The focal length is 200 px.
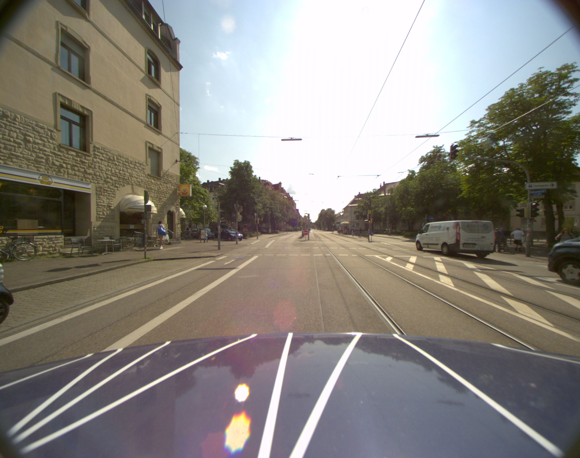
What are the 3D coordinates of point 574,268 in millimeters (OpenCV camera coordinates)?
(7861, 1040, 5653)

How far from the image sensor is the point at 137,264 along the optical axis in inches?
347

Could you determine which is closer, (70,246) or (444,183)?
(70,246)

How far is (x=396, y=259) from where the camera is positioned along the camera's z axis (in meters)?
10.5

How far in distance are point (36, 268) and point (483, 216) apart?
60932mm

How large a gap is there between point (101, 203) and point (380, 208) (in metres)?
59.4

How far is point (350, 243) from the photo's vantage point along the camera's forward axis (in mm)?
21699

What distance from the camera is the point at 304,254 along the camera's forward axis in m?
12.9

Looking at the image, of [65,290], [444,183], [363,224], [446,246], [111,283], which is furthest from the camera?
[363,224]

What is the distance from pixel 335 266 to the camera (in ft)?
29.2

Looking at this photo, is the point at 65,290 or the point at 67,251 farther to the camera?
the point at 67,251

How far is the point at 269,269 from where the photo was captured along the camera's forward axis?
27.5 feet

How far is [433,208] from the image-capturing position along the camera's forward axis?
105ft

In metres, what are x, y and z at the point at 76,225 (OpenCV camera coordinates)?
(-11.12, -0.31, 10.57)

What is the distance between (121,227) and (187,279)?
30.1 feet

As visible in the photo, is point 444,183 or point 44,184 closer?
point 44,184

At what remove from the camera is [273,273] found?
25.3 ft

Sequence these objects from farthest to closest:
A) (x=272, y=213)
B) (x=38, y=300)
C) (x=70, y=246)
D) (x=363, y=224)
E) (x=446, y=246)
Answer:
(x=363, y=224), (x=272, y=213), (x=446, y=246), (x=70, y=246), (x=38, y=300)

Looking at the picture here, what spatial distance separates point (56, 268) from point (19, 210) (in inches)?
336

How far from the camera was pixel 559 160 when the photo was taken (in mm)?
19383

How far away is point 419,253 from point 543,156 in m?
13.1

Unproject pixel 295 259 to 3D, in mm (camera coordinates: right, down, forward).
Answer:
(254, 1530, 11114)

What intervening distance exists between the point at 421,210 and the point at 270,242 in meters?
24.2
